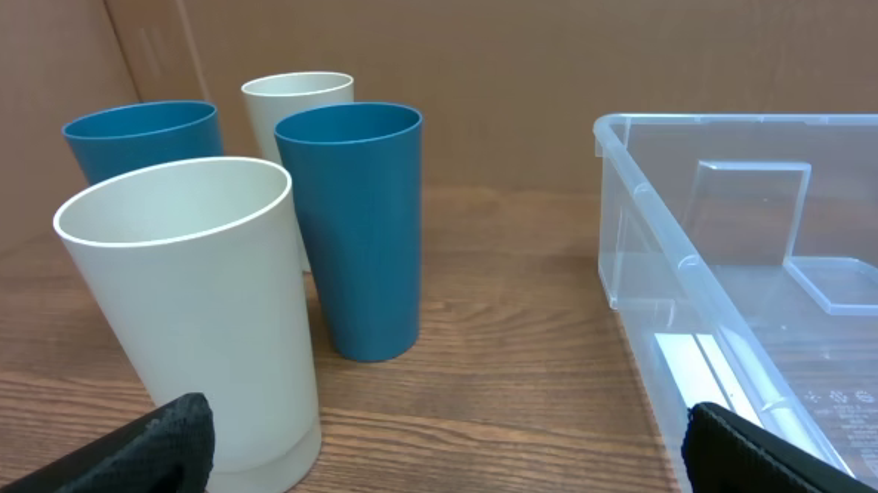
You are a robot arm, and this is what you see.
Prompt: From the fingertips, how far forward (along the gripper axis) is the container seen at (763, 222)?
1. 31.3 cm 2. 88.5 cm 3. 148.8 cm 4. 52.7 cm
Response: 1

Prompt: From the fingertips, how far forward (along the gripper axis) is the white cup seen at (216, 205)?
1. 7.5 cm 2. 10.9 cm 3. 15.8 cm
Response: 3

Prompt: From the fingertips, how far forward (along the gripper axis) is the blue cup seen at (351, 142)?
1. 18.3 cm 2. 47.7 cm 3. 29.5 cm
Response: 1

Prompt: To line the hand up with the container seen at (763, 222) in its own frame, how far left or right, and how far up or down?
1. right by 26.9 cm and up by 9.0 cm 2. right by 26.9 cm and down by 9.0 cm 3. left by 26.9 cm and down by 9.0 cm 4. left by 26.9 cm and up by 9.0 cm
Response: 2

